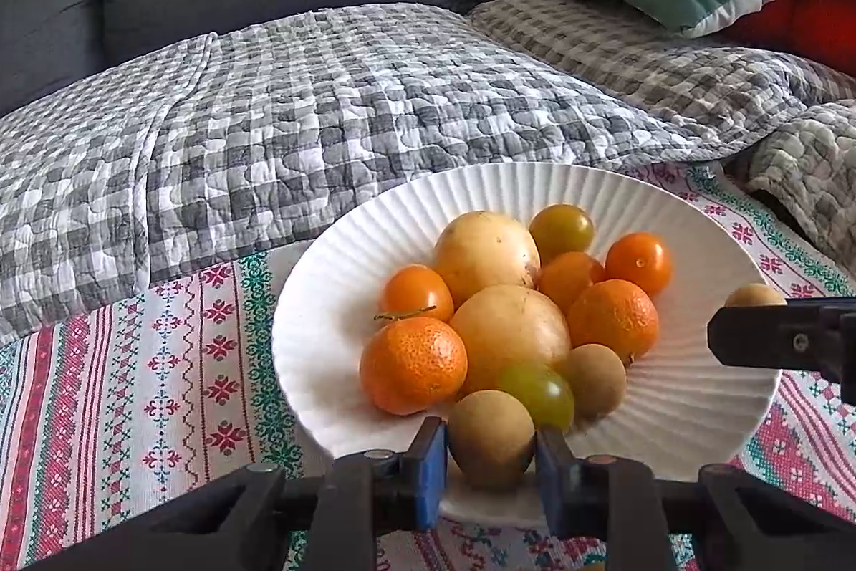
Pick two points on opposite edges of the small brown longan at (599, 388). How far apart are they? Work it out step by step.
Actual size ≈ 2.7 cm
Endpoints: (584, 344), (608, 414)
Size in the image = √((608 - 584)² + (414 - 344)²) = 74 px
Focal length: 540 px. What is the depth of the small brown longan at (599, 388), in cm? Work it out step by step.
Depth = focal length · actual size / size in the image = 540 · 2.7 / 74 = 19.7 cm
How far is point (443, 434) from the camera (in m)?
0.139
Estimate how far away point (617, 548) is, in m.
0.071
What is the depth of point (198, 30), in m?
0.592
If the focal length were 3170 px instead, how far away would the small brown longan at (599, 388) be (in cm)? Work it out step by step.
Depth = focal length · actual size / size in the image = 3170 · 2.7 / 74 = 115.7 cm
